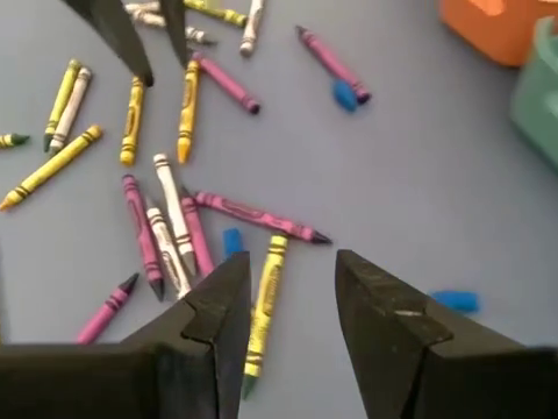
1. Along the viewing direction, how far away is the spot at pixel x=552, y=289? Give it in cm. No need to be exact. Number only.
20
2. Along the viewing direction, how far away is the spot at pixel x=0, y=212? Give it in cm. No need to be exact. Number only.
26
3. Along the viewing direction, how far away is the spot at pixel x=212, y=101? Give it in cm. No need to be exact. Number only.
28
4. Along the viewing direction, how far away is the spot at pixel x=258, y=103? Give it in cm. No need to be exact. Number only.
28
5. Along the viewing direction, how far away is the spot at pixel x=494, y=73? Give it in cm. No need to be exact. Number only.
27
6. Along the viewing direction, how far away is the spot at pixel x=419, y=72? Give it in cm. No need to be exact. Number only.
28
